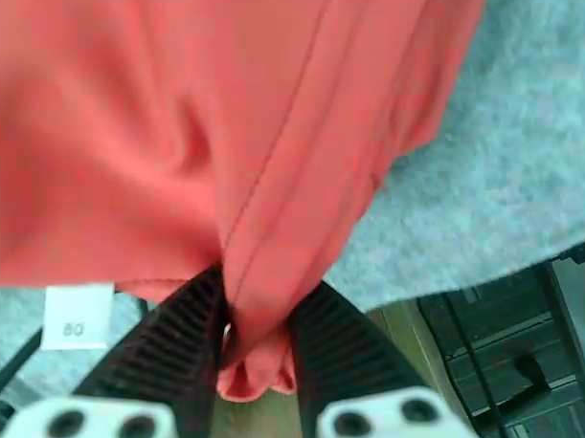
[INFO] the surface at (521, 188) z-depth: 12.0 centimetres
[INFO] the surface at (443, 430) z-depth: 7.3 centimetres
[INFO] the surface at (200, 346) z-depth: 9.3 centimetres
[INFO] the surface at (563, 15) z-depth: 10.0 centimetres
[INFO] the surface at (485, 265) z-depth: 13.1 centimetres
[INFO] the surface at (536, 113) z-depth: 11.0 centimetres
